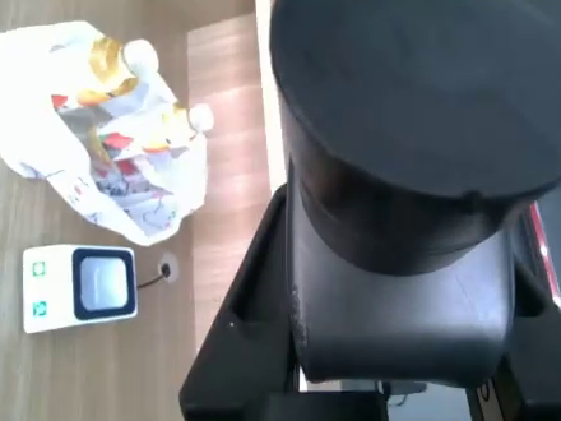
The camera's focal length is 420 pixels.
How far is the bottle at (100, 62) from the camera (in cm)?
47.8
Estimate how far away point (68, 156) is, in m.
0.47
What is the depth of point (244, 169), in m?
0.75
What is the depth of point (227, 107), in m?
0.81
